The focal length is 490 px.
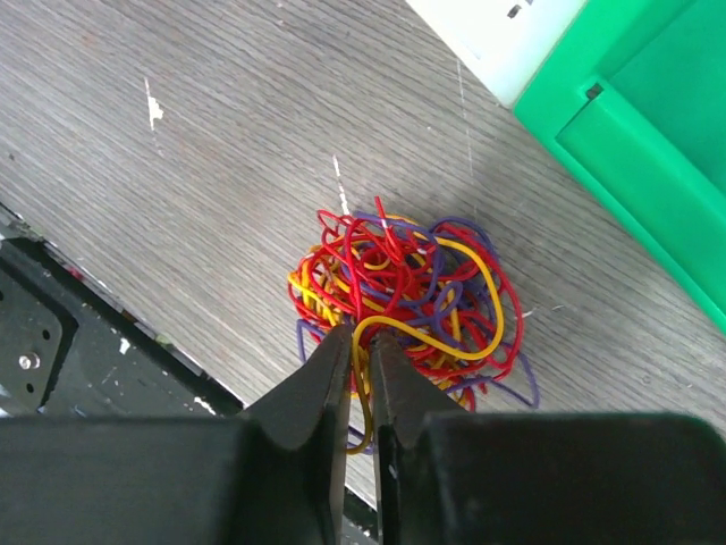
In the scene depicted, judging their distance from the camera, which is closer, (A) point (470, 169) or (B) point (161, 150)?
(A) point (470, 169)

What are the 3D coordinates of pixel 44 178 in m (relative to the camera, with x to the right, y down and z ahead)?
(-0.174, -0.051, 0.269)

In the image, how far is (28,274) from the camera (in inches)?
11.11

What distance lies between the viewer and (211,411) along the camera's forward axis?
0.825ft

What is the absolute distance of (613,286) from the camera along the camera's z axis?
0.17m

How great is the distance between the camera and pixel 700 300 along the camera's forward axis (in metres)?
0.14

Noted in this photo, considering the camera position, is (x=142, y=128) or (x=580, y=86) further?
(x=142, y=128)

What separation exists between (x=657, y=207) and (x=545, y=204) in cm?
4.9

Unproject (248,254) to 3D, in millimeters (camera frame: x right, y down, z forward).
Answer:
(-52, -8, 227)

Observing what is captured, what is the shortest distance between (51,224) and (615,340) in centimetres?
28.7

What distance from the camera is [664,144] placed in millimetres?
122

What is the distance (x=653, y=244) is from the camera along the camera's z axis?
137mm

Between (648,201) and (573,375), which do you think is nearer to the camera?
(648,201)

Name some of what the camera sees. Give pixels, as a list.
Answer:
- cables [404, 300]

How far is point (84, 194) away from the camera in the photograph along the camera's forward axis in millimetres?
260

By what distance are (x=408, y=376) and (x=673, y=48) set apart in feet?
0.45

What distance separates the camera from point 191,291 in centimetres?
24.4

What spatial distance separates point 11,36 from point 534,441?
0.33m
